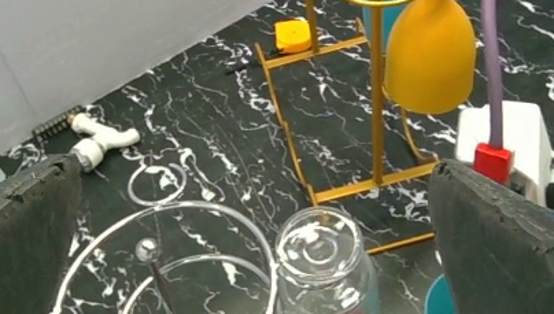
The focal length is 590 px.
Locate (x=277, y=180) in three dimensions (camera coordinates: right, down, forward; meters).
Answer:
(0.000, 0.028, 0.740)

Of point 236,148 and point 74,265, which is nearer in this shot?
point 74,265

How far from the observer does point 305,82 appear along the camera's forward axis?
0.843 m

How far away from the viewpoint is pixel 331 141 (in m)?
0.770

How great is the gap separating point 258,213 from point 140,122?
0.761 ft

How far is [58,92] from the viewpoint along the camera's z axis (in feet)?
2.685

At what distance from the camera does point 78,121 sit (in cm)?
81.1

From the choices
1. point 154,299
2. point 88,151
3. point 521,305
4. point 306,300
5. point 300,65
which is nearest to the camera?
point 521,305

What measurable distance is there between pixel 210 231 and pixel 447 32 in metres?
0.360

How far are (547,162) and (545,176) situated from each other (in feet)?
0.047

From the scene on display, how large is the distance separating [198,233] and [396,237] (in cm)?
22.8

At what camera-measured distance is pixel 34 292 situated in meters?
0.124

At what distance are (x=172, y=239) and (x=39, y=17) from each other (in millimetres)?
329

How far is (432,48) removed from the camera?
0.499 m

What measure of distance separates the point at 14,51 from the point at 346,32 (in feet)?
1.559

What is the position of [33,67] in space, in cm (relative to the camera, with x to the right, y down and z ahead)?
(-32.4, -11.8, 77.0)

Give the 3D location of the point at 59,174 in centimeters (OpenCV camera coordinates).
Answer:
(-5.0, 0.4, 13.7)

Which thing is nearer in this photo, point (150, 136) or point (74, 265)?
point (74, 265)

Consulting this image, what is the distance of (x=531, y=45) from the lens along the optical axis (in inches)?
33.17

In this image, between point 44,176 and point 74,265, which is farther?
point 74,265

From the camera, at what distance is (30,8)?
720 mm

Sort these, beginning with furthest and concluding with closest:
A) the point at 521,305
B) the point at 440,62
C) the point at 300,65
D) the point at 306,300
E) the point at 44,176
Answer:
the point at 300,65 > the point at 440,62 > the point at 306,300 > the point at 44,176 > the point at 521,305

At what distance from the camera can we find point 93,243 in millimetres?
690
